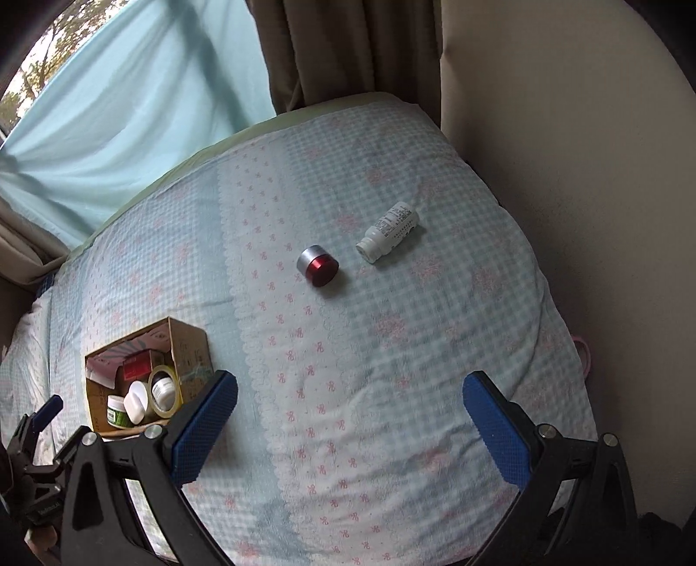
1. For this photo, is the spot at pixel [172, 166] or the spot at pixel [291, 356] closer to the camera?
Going with the spot at pixel [291, 356].
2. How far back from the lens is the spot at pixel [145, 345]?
Maybe 0.386m.
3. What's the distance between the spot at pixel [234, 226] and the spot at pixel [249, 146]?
The distance is about 0.248m.
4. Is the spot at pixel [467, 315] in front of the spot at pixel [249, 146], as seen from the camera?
Yes.
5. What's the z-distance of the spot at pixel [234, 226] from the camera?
0.493m from the camera.
